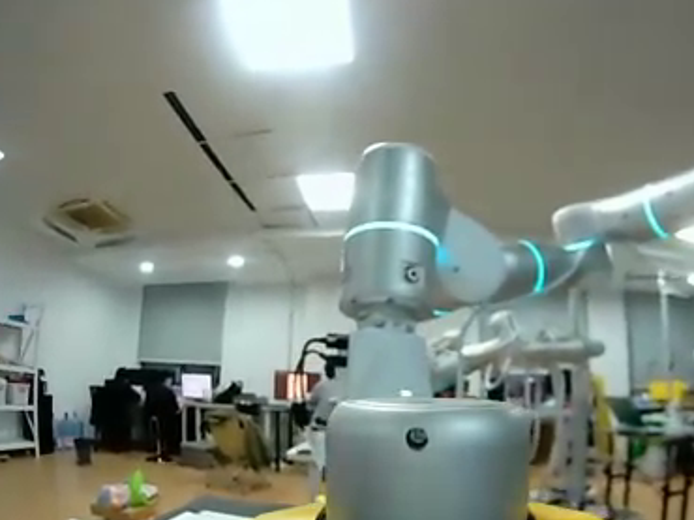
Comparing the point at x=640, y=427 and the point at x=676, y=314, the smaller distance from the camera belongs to the point at x=640, y=427.
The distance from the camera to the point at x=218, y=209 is 3.75 m.
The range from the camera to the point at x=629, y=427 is 1.68 m.
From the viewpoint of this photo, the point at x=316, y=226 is 4.14 m away.
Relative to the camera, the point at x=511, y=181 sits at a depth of 3.01 m.
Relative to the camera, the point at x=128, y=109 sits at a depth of 2.26 m.
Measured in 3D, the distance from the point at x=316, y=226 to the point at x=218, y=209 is 1.03 m.
